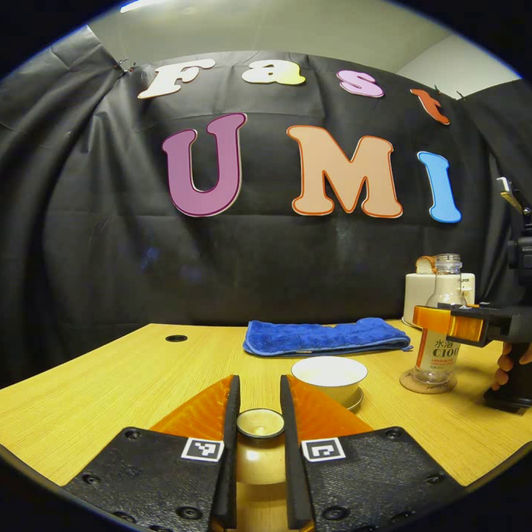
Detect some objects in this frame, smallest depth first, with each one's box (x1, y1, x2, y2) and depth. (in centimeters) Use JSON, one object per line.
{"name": "white bowl", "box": [291, 356, 367, 403], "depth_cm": 22.0}
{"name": "blue towel", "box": [243, 318, 412, 357], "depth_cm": 44.4}
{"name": "white tissue box", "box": [403, 273, 475, 325], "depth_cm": 53.9}
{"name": "orange letter M", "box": [287, 126, 403, 218], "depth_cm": 56.2}
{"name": "purple letter U", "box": [162, 113, 247, 217], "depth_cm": 58.6}
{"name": "blue letter I", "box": [417, 151, 461, 223], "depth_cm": 59.1}

